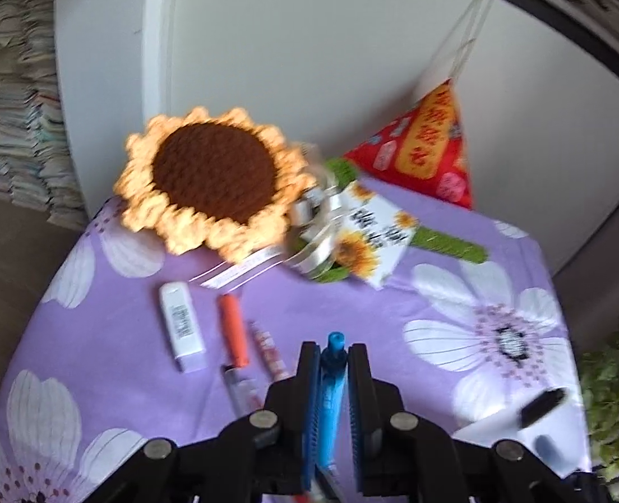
Looking through the camera, the spot at 535,288 is about 0.379 m away.
Relative to the camera, the spot at 433,100 sits at a depth of 0.472 m.
The camera sees the spot at 574,31 at a depth of 0.374 m.
Seen from the camera, the spot at 558,341 lies at a depth of 0.330 m.
The depth of the spot at 212,391 is 0.237 m.
